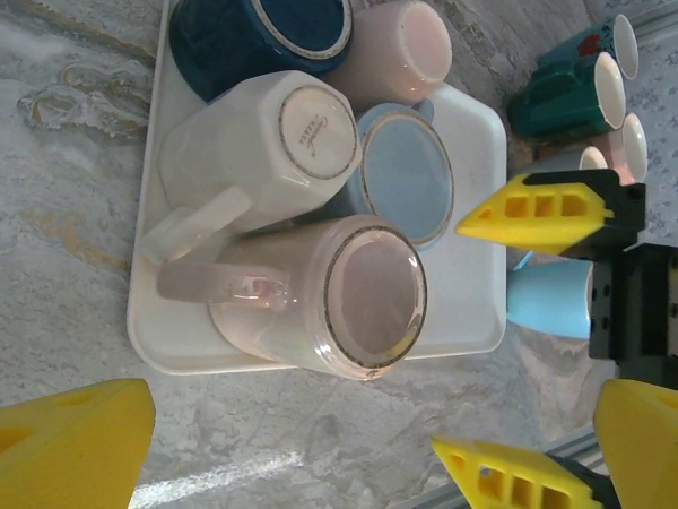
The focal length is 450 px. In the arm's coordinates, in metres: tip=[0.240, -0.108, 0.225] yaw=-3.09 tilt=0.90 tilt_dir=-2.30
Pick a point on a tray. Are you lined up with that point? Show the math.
Tray: pixel (174, 336)
Spot straight below the gripper: (135, 341)
Offset right in the image ≈ 0.024 m
Offset up in the image ≈ 0.002 m
Image right, in the arm's axes = (cos(yaw), sin(yaw)) = (cos(-3.09), sin(-3.09)) = (-0.999, -0.052)
Image up, in the arm's axes = (-sin(yaw), cos(yaw)) = (0.052, -0.999)
Move = offset right * image right + offset up * image up = 0.024 * (-0.999, -0.052) + 0.002 * (0.052, -0.999) = (-0.024, -0.003) m
Goal = tip + move = (0.240, -0.108) + (-0.024, -0.003) = (0.216, -0.111) m
Length of the move = sqrt((-0.024)^2 + (-0.003)^2) = 0.024 m
Lined up (within 0.02 m)? 0.024 >= 0.02, so no
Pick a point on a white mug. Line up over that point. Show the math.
White mug: pixel (264, 155)
Spot straight below the gripper: (135, 341)
Offset right in the image ≈ 0.027 m
Offset up in the image ≈ 0.088 m
Image right, in the arm's axes = (cos(yaw), sin(yaw)) = (cos(-3.09), sin(-3.09)) = (-0.999, -0.052)
Image up, in the arm's axes = (-sin(yaw), cos(yaw)) = (0.052, -0.999)
Move = offset right * image right + offset up * image up = 0.027 * (-0.999, -0.052) + 0.088 * (0.052, -0.999) = (-0.022, -0.089) m
Goal = tip + move = (0.240, -0.108) + (-0.022, -0.089) = (0.218, -0.197) m
Length of the move = sqrt((-0.022)^2 + (-0.089)^2) = 0.092 m
Lined up to begin with (within 0.02 m)? 0.092 >= 0.02, so no
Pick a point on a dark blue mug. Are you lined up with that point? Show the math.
Dark blue mug: pixel (246, 22)
Spot straight below the gripper: (135, 341)
Offset right in the image ≈ 0.025 m
Offset up in the image ≈ 0.165 m
Image right, in the arm's axes = (cos(yaw), sin(yaw)) = (cos(-3.09), sin(-3.09)) = (-0.999, -0.052)
Image up, in the arm's axes = (-sin(yaw), cos(yaw)) = (0.052, -0.999)
Move = offset right * image right + offset up * image up = 0.025 * (-0.999, -0.052) + 0.165 * (0.052, -0.999) = (-0.016, -0.166) m
Goal = tip + move = (0.240, -0.108) + (-0.016, -0.166) = (0.224, -0.274) m
Length of the move = sqrt((-0.016)^2 + (-0.166)^2) = 0.167 m
Lined up (within 0.02 m)? 0.167 >= 0.02, so no
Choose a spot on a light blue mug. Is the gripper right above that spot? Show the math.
Light blue mug: pixel (548, 294)
Spot straight below the gripper: (135, 341)
Offset right in the image ≈ 0.377 m
Offset up in the image ≈ 0.029 m
Image right, in the arm's axes = (cos(yaw), sin(yaw)) = (cos(-3.09), sin(-3.09)) = (-0.999, -0.052)
Image up, in the arm's axes = (-sin(yaw), cos(yaw)) = (0.052, -0.999)
Move = offset right * image right + offset up * image up = 0.377 * (-0.999, -0.052) + 0.029 * (0.052, -0.999) = (-0.375, -0.049) m
Goal = tip + move = (0.240, -0.108) + (-0.375, -0.049) = (-0.135, -0.157) m
Length of the move = sqrt((-0.375)^2 + (-0.049)^2) = 0.378 m
Lined up (within 0.02 m)? 0.378 >= 0.02, so no
